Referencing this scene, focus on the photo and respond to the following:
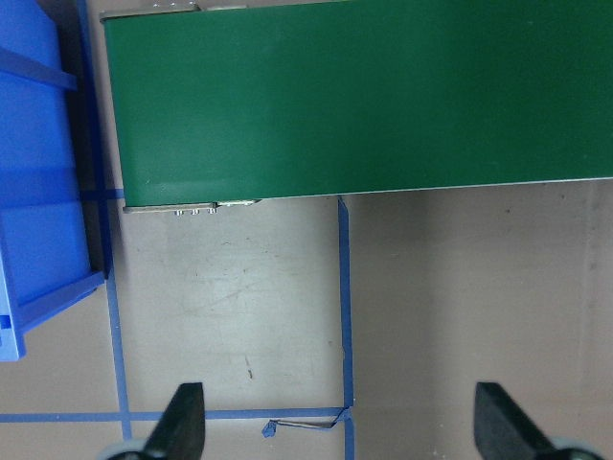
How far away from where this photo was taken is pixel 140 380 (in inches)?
18.54

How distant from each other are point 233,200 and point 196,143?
0.182 feet

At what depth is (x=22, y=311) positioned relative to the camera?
1.094 feet

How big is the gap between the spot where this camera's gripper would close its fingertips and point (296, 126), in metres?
0.249

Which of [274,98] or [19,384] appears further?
[19,384]

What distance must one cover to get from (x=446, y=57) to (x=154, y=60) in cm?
23.3

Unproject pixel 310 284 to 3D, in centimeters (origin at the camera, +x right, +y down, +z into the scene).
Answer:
(0.2, 5.3, 45.0)

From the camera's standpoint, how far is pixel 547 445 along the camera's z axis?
0.365 feet

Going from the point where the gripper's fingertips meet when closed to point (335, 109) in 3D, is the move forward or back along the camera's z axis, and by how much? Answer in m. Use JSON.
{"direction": "forward", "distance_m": 0.199}

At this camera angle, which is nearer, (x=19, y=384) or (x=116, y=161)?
(x=116, y=161)

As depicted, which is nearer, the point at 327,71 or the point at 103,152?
the point at 327,71

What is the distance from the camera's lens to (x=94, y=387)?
18.64 inches

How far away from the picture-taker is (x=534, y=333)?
17.78 inches

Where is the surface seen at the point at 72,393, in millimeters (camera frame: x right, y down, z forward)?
(-254, 173, 475)

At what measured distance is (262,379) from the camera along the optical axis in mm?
467

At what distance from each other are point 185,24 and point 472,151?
0.251 metres

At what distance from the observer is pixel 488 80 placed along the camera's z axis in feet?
1.162

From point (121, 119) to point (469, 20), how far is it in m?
0.290

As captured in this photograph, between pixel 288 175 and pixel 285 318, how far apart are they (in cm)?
16.3

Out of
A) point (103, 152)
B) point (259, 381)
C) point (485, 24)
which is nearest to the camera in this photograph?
point (485, 24)

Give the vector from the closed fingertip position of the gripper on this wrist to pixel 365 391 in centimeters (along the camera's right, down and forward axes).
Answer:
(4.7, 11.0, 30.5)

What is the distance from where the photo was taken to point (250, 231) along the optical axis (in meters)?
0.444

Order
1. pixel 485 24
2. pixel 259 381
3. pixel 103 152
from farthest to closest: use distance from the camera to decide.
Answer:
pixel 259 381
pixel 103 152
pixel 485 24

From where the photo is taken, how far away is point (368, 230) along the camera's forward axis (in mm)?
440

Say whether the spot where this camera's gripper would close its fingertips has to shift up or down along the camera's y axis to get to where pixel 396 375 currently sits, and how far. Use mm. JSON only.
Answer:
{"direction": "down", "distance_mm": 92}

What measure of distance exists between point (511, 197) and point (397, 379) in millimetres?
216

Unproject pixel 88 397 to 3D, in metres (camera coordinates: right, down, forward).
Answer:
(-0.236, 0.177, 0.475)
